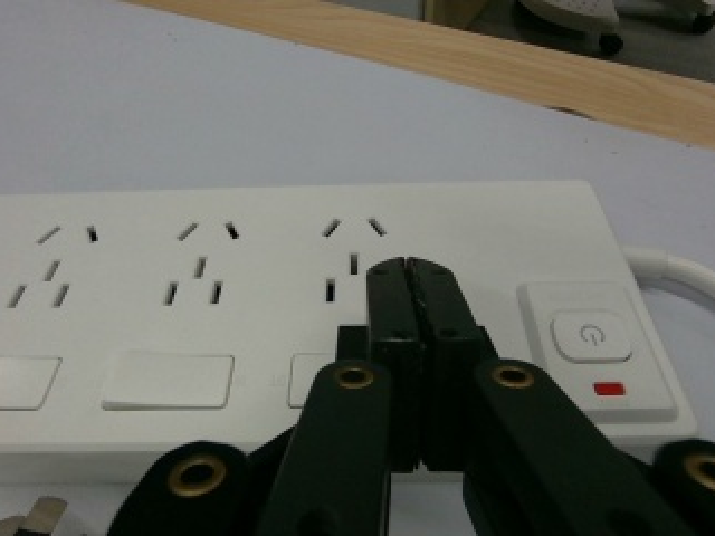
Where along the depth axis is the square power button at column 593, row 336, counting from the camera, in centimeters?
11.8
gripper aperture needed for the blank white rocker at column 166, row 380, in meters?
0.014
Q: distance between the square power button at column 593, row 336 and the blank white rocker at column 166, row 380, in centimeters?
10.4
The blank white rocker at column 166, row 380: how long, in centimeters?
3.0
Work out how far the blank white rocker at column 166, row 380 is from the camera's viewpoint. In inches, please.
4.6
